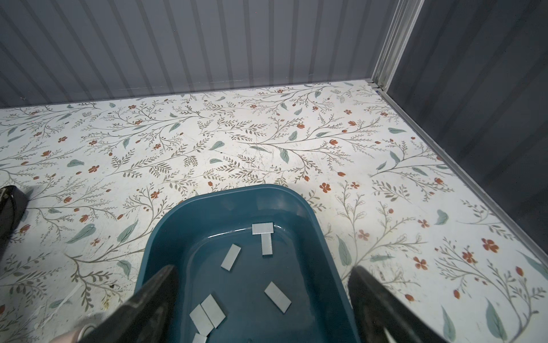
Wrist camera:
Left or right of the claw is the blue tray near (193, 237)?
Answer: left
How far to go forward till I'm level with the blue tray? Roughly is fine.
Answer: around 0.11 m
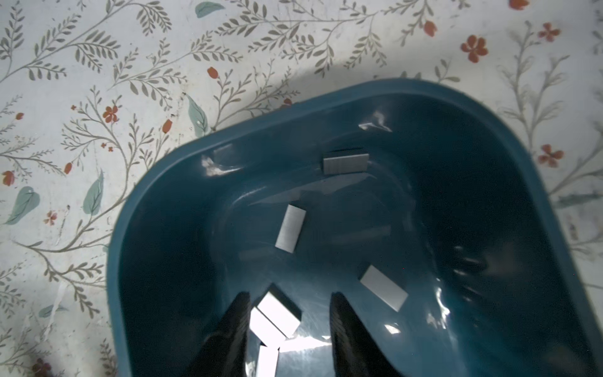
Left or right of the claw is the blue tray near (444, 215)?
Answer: right
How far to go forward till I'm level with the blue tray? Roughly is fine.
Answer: around 0.03 m
